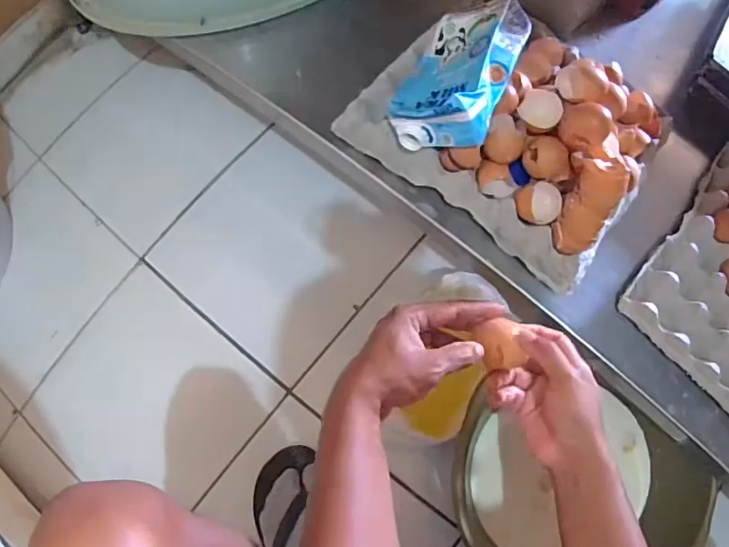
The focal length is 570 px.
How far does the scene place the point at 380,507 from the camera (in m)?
0.402

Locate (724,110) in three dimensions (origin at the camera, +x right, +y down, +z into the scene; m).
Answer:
(0.484, -0.242, 0.641)

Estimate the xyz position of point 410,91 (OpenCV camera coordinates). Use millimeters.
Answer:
(46, -196, 583)

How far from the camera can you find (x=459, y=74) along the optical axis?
55.5 centimetres

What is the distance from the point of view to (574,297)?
571 millimetres

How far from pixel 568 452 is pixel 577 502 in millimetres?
44

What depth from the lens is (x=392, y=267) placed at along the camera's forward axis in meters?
0.797

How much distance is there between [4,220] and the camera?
0.834 m

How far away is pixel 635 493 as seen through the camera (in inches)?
26.72

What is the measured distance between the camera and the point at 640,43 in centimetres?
87.2

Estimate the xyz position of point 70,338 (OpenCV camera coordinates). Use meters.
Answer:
(-0.453, 0.087, 0.780)

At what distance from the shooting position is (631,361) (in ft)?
1.839

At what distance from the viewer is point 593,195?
0.498m
